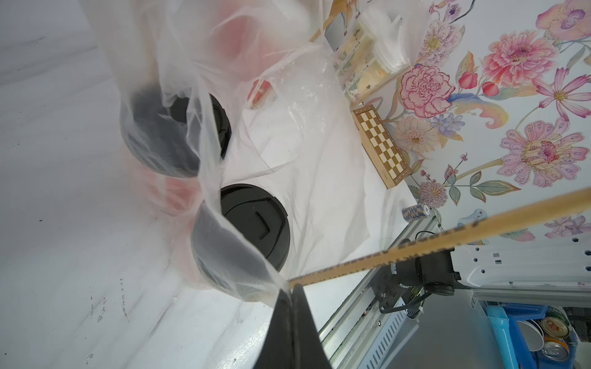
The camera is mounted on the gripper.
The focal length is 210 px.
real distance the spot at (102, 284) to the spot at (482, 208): 34 in.
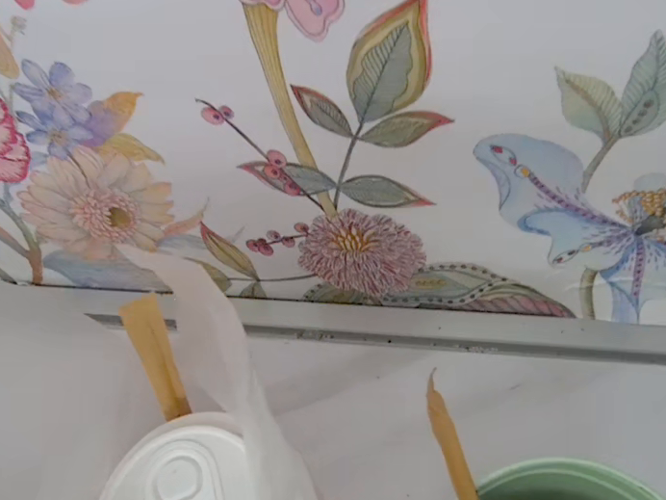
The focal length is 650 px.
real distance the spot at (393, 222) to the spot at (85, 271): 11 in.
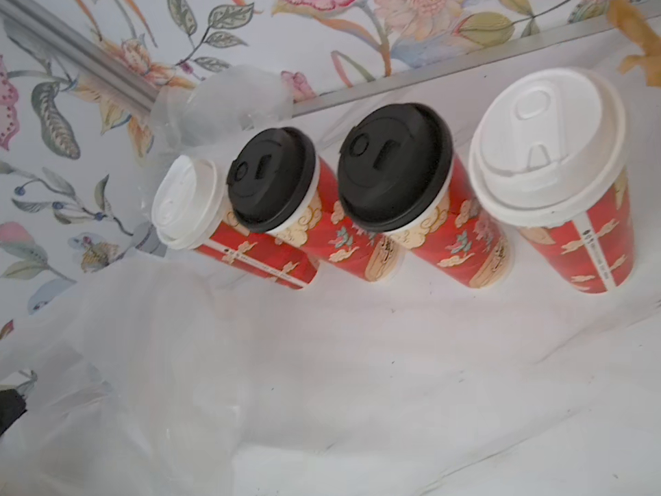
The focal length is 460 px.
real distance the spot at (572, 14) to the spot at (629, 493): 18 in.
